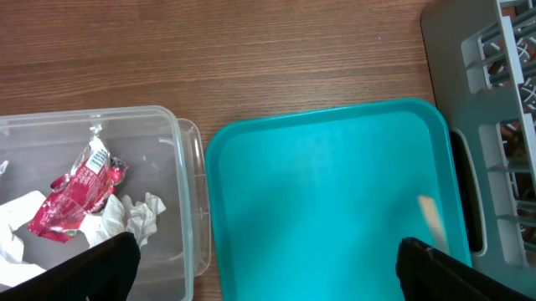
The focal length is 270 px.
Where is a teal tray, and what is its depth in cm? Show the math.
Location: (321, 175)
Endpoints: (212, 224), (457, 192)
Size in the image = √((457 − 212)² + (224 − 192)²) = 247 px
Actual size ≈ 30.4 cm
Distance = focal length × actual size / size in the image = 270 × 30.4 / 247 = 33.2 cm
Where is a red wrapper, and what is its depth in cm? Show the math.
Location: (82, 189)
Endpoints: (40, 236), (110, 158)
Size in the image = √((110 − 40)² + (236 − 158)²) = 105 px
Actual size ≈ 11.8 cm
Distance = focal length × actual size / size in the image = 270 × 11.8 / 105 = 30.3 cm
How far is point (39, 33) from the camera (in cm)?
34.3
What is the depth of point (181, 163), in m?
0.24
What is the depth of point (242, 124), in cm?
32.9
